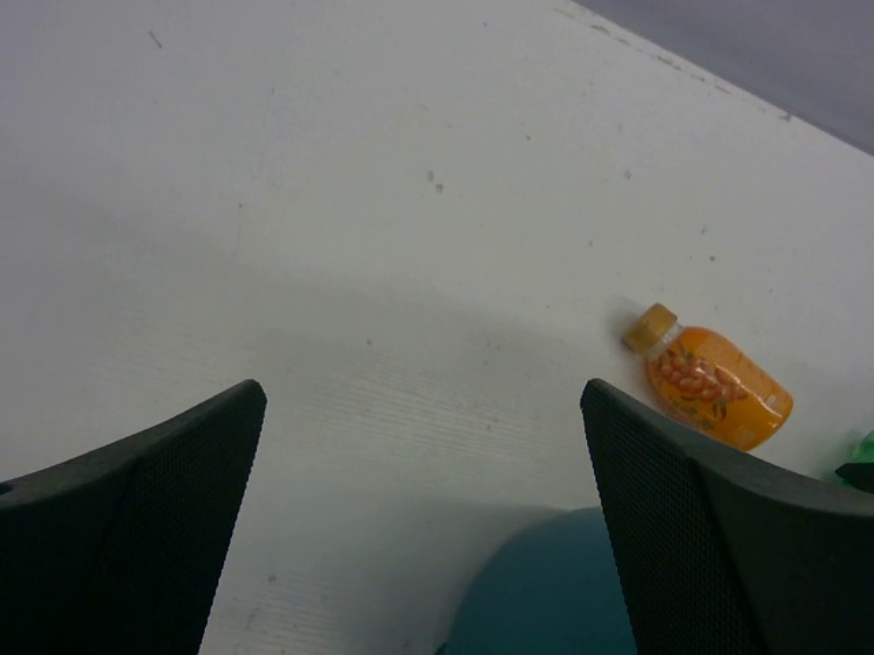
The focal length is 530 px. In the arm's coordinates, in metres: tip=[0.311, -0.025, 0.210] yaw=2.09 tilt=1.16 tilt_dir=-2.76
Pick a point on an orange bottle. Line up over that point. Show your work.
Orange bottle: pixel (705, 381)
Where the gripper would land: (327, 459)
Gap right in the picture ≈ 0.252 m
Gap up in the picture ≈ 0.055 m
Picture right, in the arm's axes = (cos(yaw), sin(yaw)) = (cos(2.09), sin(2.09)) = (-0.496, 0.868)
Picture up, in the arm's axes = (-sin(yaw), cos(yaw)) = (-0.868, -0.496)
Move = gap right × picture right + gap up × picture up = 0.252 × (-0.496, 0.868) + 0.055 × (-0.868, -0.496) = (-0.173, 0.191) m
Goal = tip + move = (0.311, -0.025) + (-0.173, 0.191) = (0.138, 0.166) m
Length of the move = √((-0.173)² + 0.191²) = 0.258 m
Lined up before the move (within 0.02 m)? 0.258 ≥ 0.02, so no
